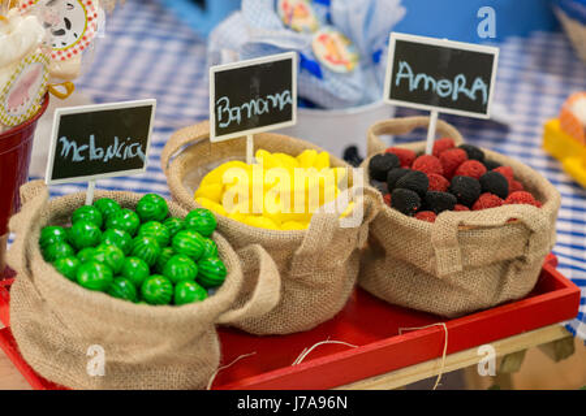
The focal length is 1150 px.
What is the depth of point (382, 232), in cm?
76.8
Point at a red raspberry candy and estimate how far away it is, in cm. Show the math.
Location: (522, 199)
Endpoints: (507, 196), (541, 204)
Span in the image = sqrt((541 - 507)**2 + (204 - 196)**2) = 35 px
Physical span ~ 2.3 cm
Distance = focal length * physical span / span in the image = 1150 * 2.3 / 35 = 75.6 cm
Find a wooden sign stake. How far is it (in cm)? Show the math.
Location: (431, 133)
Endpoints: (429, 154), (434, 109)
Span in the image = sqrt((434 - 429)**2 + (154 - 109)**2) = 45 px
Physical span ~ 3.2 cm
Distance = focal length * physical span / span in the image = 1150 * 3.2 / 45 = 81.8 cm
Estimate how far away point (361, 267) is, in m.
0.808
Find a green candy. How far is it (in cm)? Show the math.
Location: (94, 276)
Endpoints: (77, 272), (112, 280)
Span in the image = sqrt((112 - 77)**2 + (280 - 272)**2) = 36 px
Physical span ~ 2.0 cm
Distance = focal length * physical span / span in the image = 1150 * 2.0 / 36 = 63.9 cm
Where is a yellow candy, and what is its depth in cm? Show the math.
Location: (261, 222)
Endpoints: (246, 219), (278, 226)
Span in the image = sqrt((278 - 246)**2 + (226 - 219)**2) = 33 px
Physical span ~ 2.0 cm
Distance = focal length * physical span / span in the image = 1150 * 2.0 / 33 = 69.7 cm
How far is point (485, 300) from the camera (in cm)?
77.8
